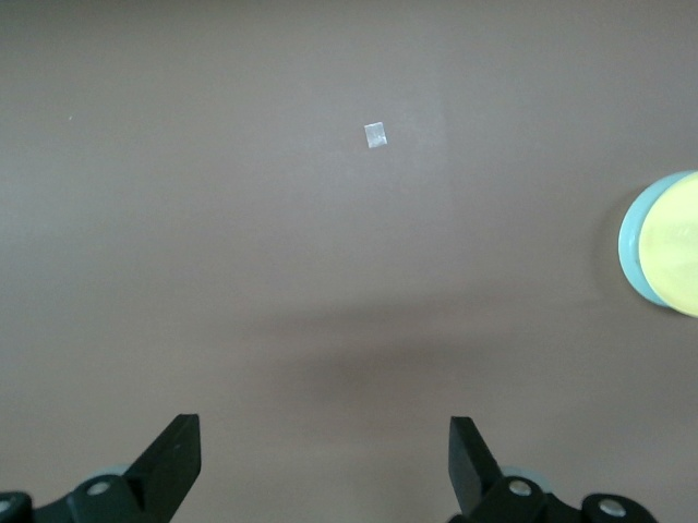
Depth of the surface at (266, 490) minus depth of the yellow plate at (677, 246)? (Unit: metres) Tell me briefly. Roughly 0.114 meters farther from the camera.
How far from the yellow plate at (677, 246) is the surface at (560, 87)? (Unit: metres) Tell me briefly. Just about 0.247 meters.
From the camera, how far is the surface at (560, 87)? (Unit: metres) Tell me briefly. About 0.536 meters from the camera.
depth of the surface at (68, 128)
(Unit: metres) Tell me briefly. I'd estimate 0.578 meters.
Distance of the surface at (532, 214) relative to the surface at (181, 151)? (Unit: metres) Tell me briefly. roughly 0.480 meters
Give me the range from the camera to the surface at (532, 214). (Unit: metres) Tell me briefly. Depth: 0.559 meters.
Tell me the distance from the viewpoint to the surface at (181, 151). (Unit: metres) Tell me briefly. Its depth is about 0.574 meters.
